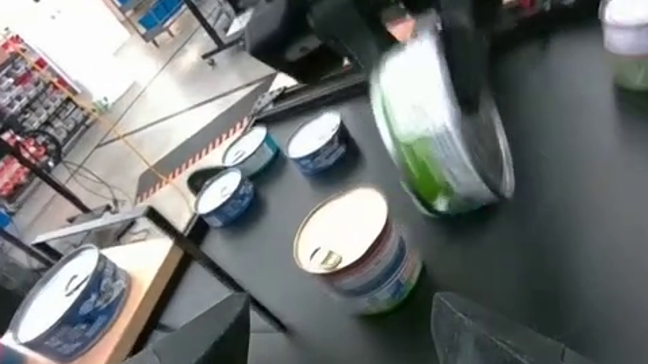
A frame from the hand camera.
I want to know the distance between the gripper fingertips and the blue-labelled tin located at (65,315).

Roughly 250mm.

